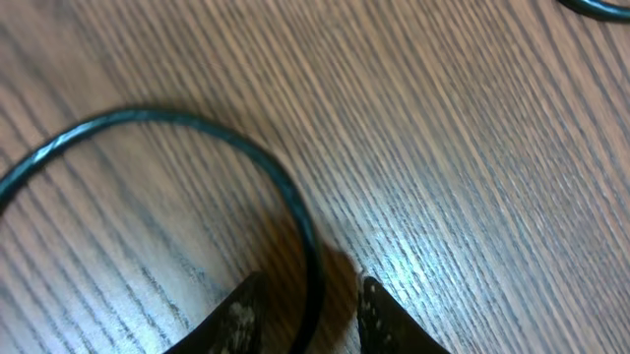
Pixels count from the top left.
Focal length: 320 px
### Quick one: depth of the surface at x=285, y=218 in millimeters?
101mm

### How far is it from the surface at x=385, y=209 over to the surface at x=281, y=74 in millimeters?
55mm

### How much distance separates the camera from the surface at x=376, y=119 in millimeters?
105mm

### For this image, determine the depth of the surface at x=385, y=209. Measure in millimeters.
105mm

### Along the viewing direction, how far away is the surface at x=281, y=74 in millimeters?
102mm

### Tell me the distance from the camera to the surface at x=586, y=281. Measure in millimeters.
112mm

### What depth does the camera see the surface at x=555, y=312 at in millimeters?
111mm

